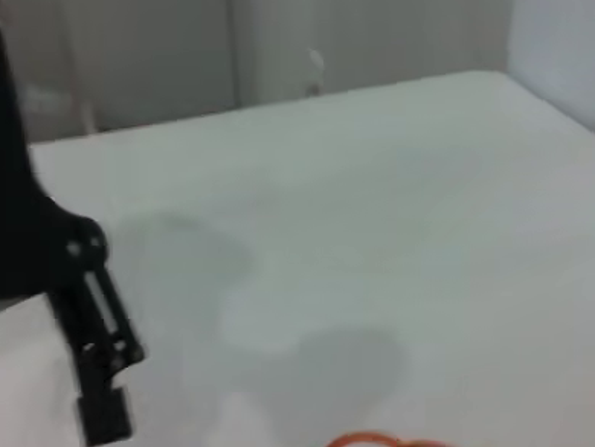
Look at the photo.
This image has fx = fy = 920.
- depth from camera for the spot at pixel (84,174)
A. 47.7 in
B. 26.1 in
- B
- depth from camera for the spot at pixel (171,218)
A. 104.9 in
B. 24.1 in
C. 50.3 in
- B
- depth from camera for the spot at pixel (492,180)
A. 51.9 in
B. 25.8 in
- B
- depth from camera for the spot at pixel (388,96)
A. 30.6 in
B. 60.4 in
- A
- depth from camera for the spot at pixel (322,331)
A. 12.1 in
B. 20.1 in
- B
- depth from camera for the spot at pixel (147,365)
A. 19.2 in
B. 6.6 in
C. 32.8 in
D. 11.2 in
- A
